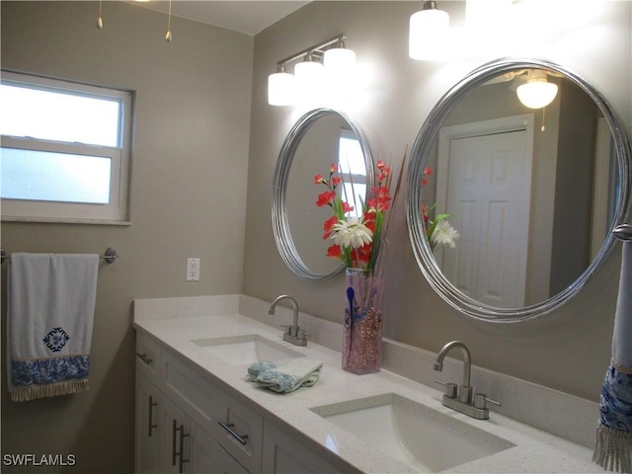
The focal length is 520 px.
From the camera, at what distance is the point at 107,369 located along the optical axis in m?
2.42

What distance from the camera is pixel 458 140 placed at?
1552mm

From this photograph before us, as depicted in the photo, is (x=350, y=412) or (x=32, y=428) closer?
(x=350, y=412)

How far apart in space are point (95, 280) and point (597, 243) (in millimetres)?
1976

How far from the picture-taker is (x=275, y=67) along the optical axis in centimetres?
254

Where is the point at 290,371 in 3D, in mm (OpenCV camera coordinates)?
(-76, 407, 1559)

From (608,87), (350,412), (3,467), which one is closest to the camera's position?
(608,87)

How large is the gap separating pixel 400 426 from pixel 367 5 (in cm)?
149

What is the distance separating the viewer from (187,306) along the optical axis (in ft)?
8.48

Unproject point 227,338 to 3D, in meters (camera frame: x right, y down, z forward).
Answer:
(-0.38, 0.43, 2.19)

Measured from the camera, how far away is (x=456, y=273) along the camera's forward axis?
1.53 m

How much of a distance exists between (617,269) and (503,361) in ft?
1.31

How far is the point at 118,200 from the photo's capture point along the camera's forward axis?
8.02ft

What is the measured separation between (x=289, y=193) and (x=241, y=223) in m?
0.47

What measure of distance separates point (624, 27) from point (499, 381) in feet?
2.99

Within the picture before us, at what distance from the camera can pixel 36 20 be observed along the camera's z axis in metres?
2.18

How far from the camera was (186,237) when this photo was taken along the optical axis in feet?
8.48

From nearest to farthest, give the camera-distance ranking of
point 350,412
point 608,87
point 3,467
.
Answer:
1. point 608,87
2. point 350,412
3. point 3,467

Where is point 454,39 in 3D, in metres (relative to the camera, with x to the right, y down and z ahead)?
(0.42, -0.60, 1.58)

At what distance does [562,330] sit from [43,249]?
204 centimetres

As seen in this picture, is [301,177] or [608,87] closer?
[608,87]

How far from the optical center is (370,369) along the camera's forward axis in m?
1.71

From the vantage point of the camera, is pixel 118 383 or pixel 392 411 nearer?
pixel 392 411
